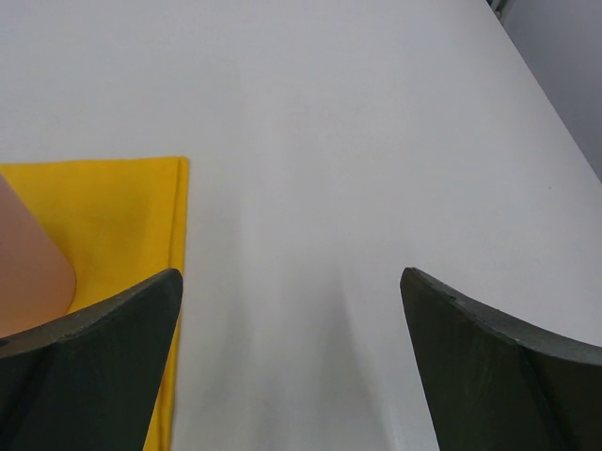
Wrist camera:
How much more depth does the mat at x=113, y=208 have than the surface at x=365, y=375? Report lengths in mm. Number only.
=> 46
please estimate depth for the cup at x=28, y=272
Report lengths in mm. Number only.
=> 168
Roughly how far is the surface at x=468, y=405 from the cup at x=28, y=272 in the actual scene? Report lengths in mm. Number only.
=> 186
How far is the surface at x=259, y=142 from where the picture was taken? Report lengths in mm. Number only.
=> 289
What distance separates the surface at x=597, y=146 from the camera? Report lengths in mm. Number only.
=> 322
